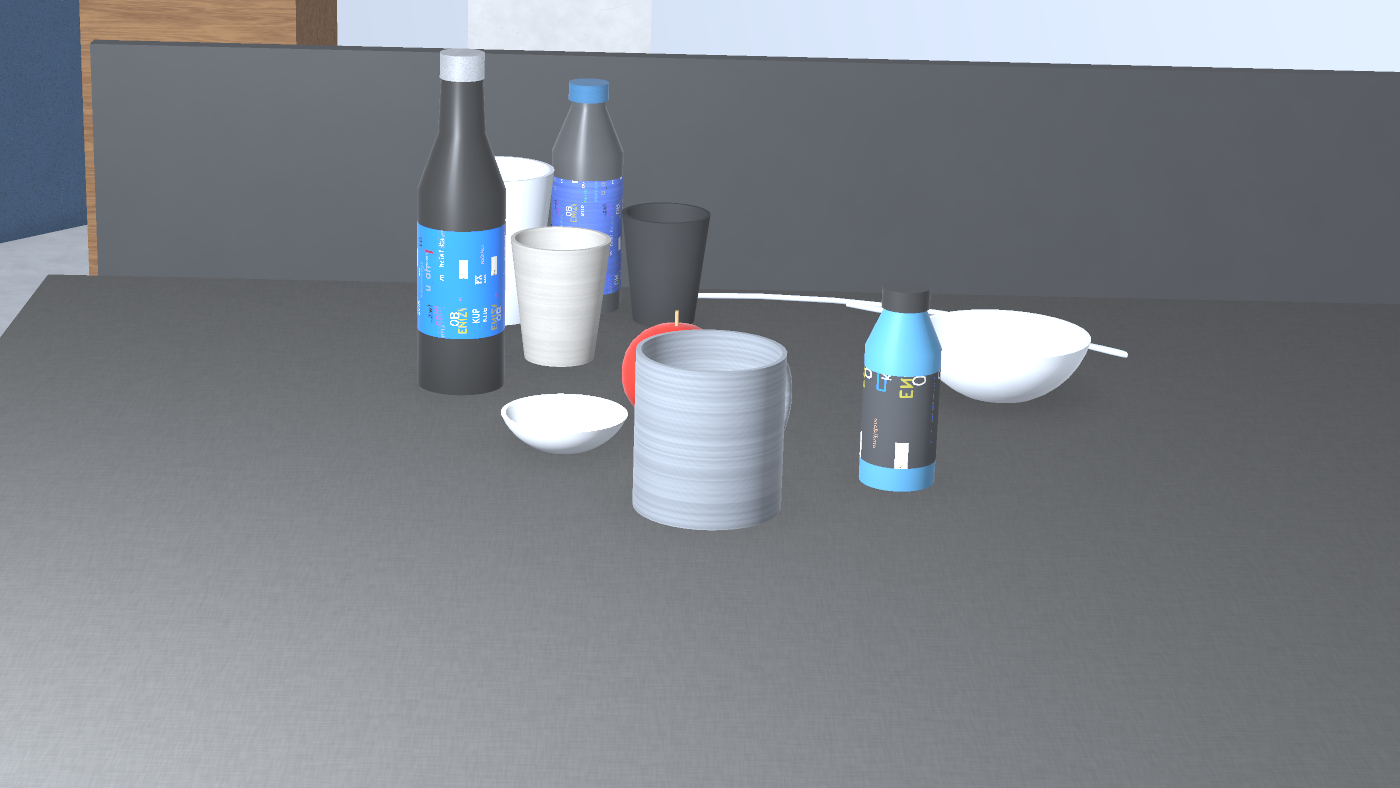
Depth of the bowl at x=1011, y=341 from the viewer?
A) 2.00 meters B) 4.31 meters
A
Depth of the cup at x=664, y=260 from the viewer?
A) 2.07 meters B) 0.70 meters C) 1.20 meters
A
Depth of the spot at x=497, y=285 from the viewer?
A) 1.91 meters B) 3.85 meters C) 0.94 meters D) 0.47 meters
A
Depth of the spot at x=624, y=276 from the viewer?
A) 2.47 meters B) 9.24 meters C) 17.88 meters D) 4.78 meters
A
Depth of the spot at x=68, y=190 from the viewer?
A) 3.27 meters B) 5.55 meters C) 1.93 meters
B
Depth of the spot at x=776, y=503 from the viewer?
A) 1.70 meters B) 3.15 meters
A
